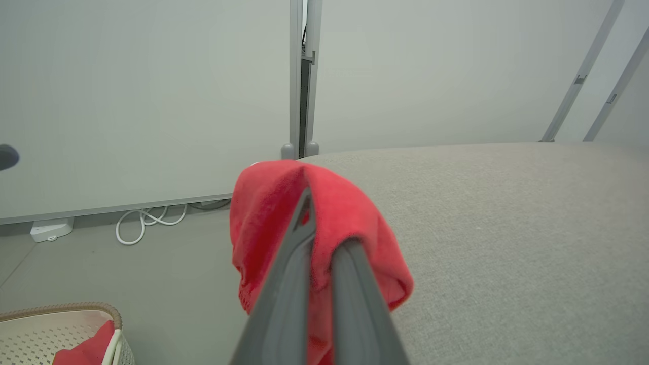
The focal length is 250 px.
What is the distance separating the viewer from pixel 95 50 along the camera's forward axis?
511mm

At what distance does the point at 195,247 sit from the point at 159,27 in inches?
21.98

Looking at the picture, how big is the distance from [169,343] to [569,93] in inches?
61.18

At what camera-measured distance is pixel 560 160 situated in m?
0.47

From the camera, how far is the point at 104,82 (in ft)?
1.79

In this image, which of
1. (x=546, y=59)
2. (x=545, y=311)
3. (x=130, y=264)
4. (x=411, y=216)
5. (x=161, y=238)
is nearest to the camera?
(x=545, y=311)

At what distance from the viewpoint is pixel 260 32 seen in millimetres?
585

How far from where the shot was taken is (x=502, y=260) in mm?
256

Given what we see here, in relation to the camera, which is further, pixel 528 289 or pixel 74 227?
pixel 74 227

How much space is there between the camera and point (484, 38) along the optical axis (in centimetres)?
73.9

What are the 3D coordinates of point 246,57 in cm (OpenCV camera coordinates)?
(-18.7, -30.4, 60.6)

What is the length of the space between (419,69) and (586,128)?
2.674 feet

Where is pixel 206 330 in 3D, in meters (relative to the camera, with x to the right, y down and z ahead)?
(-0.250, 0.322, 0.525)

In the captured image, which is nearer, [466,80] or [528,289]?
[528,289]

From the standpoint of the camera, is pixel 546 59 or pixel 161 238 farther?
pixel 546 59

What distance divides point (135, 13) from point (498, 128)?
3.939 ft

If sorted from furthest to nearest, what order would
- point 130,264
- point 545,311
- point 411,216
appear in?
1. point 130,264
2. point 411,216
3. point 545,311

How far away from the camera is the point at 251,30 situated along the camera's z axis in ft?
1.90

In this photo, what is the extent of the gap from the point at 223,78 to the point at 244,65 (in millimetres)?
63

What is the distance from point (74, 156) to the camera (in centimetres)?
61.1

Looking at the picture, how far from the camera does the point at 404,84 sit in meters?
0.76

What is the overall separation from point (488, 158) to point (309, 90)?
1.547 ft

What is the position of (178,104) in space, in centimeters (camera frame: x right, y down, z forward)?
(-36.2, -19.4, 61.8)
